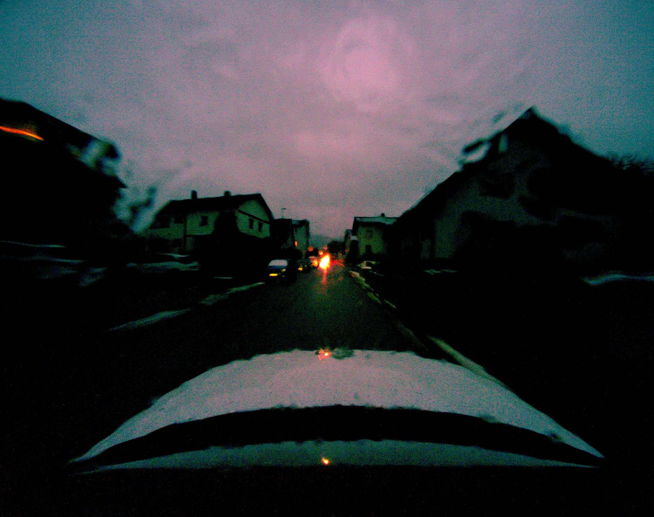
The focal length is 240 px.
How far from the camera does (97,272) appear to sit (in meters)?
8.48

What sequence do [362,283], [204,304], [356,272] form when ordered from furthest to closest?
[356,272] → [362,283] → [204,304]

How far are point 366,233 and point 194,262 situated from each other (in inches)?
1384

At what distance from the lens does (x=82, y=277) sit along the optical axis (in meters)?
7.91

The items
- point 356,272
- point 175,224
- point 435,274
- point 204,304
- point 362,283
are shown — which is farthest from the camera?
point 175,224

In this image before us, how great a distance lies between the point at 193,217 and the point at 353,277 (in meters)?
20.4

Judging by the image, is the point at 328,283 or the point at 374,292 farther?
the point at 328,283

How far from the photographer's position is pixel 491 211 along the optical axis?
14.2 meters

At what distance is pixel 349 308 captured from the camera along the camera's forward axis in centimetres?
743

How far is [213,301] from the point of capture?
8.89 meters

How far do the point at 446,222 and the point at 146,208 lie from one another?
32.7 m

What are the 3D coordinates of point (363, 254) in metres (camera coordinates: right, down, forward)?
(5.09, -0.34, 38.78)

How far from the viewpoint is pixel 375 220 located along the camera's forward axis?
1797 inches

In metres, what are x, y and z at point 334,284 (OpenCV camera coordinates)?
(0.17, 1.56, 13.90)

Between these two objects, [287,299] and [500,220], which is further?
[500,220]

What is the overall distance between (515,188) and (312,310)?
14488 mm

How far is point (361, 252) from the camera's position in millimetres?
45298

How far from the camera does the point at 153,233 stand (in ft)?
96.0

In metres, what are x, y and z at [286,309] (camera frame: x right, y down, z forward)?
(-1.41, 1.62, 7.70)

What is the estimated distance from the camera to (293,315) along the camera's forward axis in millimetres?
6876

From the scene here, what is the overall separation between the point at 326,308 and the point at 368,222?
3965 cm

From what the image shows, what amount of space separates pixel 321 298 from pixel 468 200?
10.9 metres

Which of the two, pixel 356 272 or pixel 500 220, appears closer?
pixel 500 220
